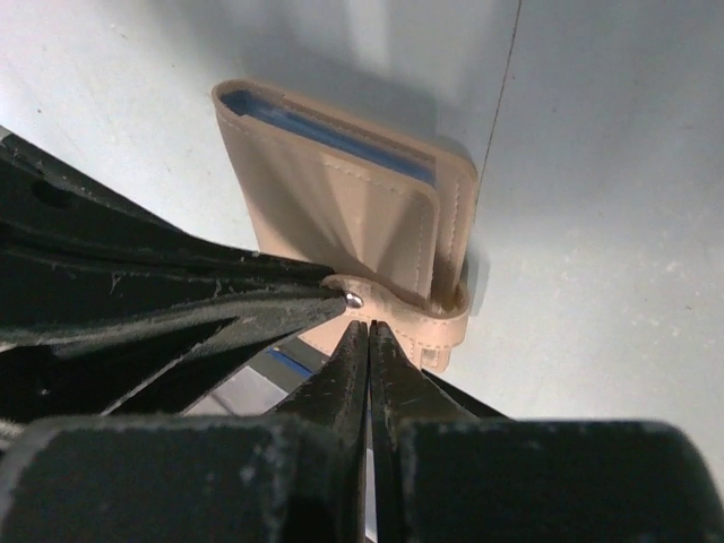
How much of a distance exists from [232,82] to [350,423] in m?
0.11

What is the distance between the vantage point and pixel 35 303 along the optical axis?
0.09 m

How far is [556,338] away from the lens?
0.458 feet

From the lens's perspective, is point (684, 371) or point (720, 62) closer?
point (720, 62)

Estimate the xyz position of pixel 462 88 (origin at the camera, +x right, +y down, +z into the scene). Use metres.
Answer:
(0.021, -0.039, 0.102)

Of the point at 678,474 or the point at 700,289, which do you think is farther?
the point at 700,289

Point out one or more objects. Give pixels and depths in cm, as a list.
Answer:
- metal stud [353, 300]: 15.8 cm

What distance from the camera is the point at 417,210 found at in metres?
0.12

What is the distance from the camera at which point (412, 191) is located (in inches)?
4.70

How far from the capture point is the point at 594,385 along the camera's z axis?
0.14m

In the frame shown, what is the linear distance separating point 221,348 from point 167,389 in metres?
0.02

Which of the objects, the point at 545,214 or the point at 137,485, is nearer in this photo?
the point at 137,485

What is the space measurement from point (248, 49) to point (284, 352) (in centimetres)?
19.9

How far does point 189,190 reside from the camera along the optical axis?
0.738 feet

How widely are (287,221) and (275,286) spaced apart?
0.086 feet

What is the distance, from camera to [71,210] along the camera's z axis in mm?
110

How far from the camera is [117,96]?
8.02 inches

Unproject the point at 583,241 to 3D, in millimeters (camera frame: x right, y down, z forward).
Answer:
(51, -7, 111)
